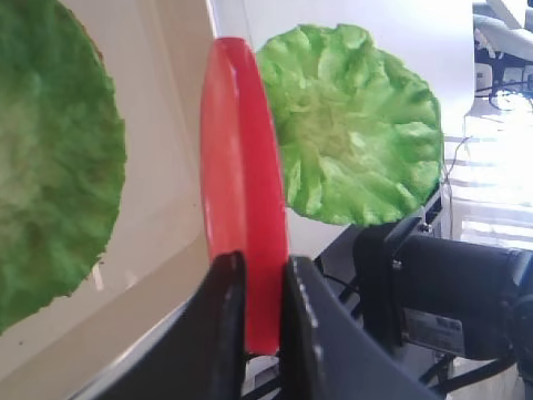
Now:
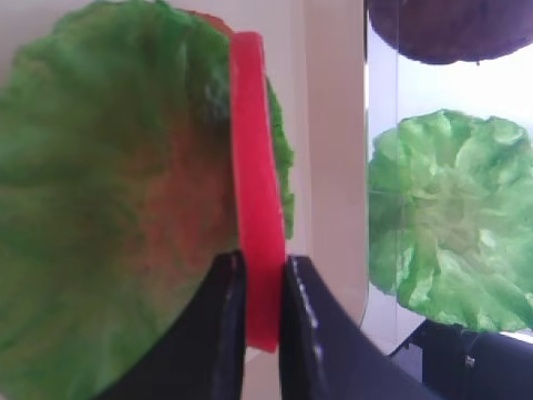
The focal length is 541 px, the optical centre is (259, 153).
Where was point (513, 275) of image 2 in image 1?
[383, 169]
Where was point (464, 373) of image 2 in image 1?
[393, 277]
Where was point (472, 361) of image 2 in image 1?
[399, 264]
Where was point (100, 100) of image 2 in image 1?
out of view
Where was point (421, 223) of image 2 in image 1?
[301, 135]
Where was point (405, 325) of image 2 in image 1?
[319, 236]
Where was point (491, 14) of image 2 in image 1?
out of view
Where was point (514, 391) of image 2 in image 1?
[438, 284]
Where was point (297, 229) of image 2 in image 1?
[174, 155]
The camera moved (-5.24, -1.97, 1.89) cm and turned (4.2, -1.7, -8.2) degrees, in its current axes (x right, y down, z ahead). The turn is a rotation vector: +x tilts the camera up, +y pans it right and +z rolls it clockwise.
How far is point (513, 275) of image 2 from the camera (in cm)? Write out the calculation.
Same point in image 1: (383, 169)
Lens distortion: small
With the camera's turn undone = (383, 169) rotated by (-4.2, 1.7, 8.2) degrees = (394, 228)
Disparity in x = 394 - 513 = -119 px
Pixels from centre = 394 - 259 = 135 px
Depth = (focal length · move right - pixels from centre · move ahead) / disparity = (541 · (-5.24) - 135 · 1.89) / (-119) = (-2834.84 - 255.15) / (-119) = -3089.99 / (-119) = 26.0 cm
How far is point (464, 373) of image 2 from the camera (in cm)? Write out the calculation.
Same point in image 1: (393, 277)
Lens distortion: small
With the camera's turn undone = (393, 277) rotated by (-4.2, 1.7, 8.2) degrees = (391, 340)
Disparity in x = 391 - 464 = -73 px
Pixels from centre = 391 - 259 = 132 px
Depth = (focal length · move right - pixels from centre · move ahead) / disparity = (541 · (-5.24) - 132 · 1.89) / (-73) = (-2834.84 - 249.48) / (-73) = -3084.32 / (-73) = 42.3 cm
